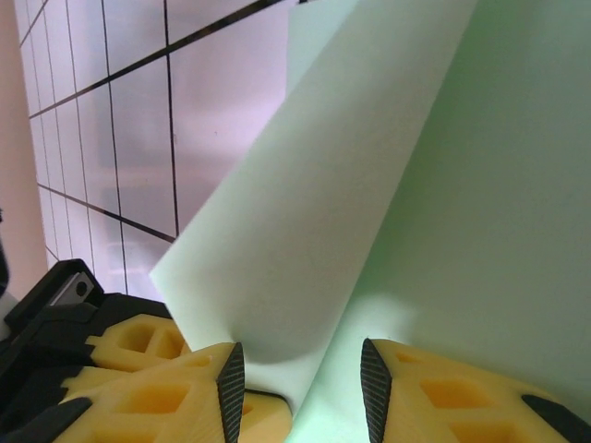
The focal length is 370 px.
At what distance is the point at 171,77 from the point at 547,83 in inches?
6.55

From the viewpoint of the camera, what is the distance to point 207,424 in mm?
65

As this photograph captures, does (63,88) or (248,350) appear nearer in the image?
(248,350)

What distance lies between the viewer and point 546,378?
2.97 inches

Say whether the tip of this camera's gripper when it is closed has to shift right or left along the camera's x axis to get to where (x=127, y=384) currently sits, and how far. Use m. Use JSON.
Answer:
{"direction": "left", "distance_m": 0.034}

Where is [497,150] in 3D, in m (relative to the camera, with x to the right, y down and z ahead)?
(0.043, -0.016, 0.077)

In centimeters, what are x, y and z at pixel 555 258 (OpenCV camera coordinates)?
(5.2, 0.7, 7.2)

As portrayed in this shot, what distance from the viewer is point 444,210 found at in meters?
0.09

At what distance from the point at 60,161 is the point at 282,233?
1.359 ft

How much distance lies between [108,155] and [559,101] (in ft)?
0.94

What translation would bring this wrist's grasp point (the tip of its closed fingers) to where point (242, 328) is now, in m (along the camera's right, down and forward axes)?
(-0.018, -0.003, 0.017)

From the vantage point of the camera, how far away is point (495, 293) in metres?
0.08

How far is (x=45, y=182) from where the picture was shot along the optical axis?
1.688 ft

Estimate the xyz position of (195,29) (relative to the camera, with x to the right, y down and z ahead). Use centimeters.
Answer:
(-4.4, -8.7, 16.1)

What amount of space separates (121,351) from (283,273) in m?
0.06

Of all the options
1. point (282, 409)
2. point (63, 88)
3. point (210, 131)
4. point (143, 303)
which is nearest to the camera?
point (282, 409)

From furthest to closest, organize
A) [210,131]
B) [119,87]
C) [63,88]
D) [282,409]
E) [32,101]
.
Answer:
[32,101], [63,88], [119,87], [210,131], [282,409]

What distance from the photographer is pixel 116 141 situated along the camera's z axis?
0.26 meters

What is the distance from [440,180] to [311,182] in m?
0.04

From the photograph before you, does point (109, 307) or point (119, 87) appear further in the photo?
point (119, 87)

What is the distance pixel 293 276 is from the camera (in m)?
0.11

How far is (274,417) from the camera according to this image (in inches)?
4.34

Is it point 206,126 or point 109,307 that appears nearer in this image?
point 109,307

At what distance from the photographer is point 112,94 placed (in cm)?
25.5

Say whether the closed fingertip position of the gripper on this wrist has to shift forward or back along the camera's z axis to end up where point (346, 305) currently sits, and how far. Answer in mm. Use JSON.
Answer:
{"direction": "forward", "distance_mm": 22}

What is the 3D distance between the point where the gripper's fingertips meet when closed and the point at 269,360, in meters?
0.02

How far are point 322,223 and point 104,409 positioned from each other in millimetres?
71
